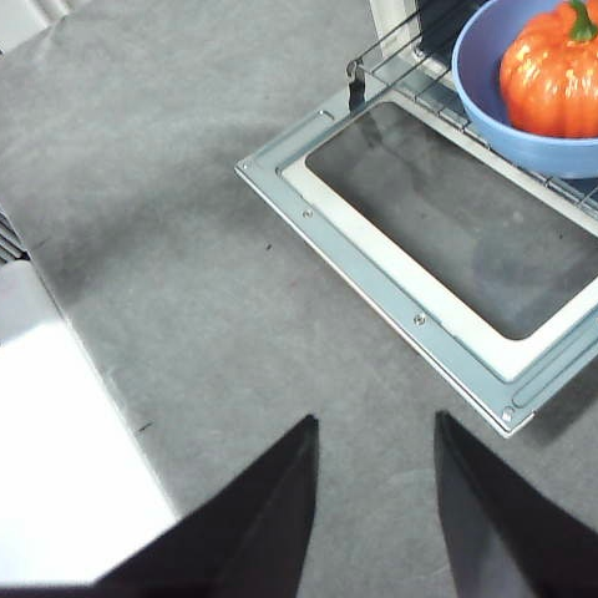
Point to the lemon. I can't tell, because I don't see any lemon.
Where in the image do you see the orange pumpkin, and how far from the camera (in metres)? (581, 69), 0.278 meters
